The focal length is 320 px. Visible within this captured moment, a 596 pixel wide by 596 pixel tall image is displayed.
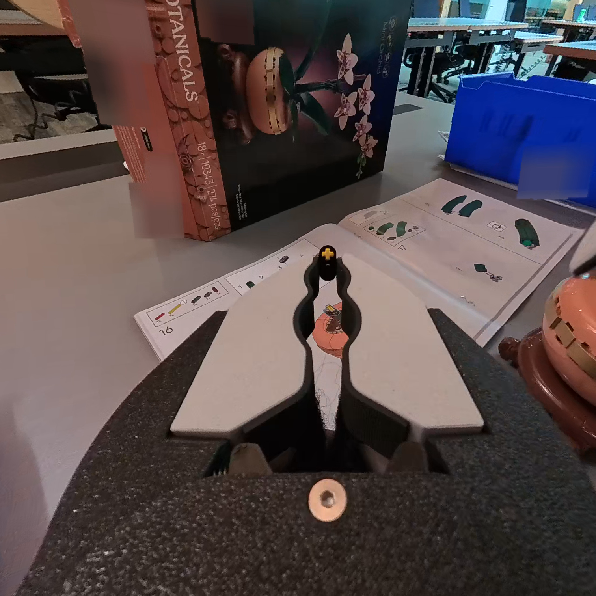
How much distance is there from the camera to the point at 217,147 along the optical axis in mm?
254

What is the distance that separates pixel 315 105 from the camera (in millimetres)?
287

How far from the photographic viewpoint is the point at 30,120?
9.005 feet

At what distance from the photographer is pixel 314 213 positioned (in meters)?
0.336

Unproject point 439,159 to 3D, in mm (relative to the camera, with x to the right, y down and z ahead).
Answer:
(220, -214, 453)

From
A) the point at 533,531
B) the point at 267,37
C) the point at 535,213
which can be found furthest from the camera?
the point at 535,213

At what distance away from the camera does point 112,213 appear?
335mm

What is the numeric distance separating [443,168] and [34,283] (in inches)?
18.65

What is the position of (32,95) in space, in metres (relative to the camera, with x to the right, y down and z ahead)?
(-1.328, -1.040, 1.695)

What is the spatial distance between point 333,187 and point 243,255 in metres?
0.157

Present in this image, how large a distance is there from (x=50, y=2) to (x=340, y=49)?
22.4 cm

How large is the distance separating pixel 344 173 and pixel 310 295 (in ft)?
1.012

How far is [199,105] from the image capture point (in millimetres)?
229

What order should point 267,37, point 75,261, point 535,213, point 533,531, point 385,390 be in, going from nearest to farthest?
point 533,531
point 385,390
point 267,37
point 75,261
point 535,213

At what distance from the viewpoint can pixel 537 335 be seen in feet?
0.580

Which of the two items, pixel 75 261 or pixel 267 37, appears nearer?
pixel 267 37

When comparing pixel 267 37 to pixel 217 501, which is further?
pixel 267 37

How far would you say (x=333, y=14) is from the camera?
0.248 meters

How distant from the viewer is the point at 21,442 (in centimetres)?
17.6

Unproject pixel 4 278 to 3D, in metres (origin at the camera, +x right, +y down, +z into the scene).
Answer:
(-0.220, -0.017, 0.266)

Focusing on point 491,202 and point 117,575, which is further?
point 491,202

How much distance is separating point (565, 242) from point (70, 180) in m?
0.546

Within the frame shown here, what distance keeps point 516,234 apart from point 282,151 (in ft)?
0.821
